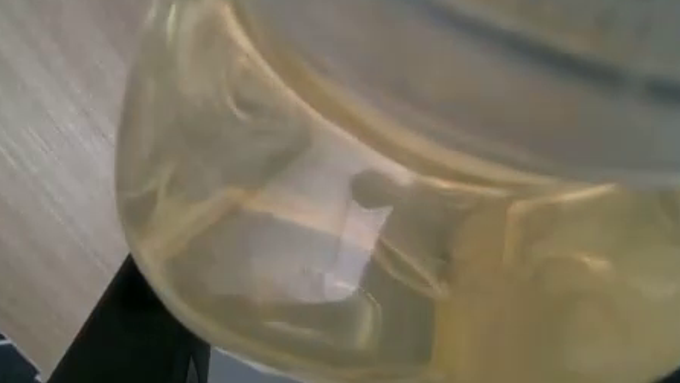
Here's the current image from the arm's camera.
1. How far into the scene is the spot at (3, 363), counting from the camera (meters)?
roughly 0.866 meters
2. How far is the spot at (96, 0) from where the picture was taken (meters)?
roughly 0.389 meters
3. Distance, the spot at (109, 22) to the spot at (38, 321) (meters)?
roughly 0.239 meters
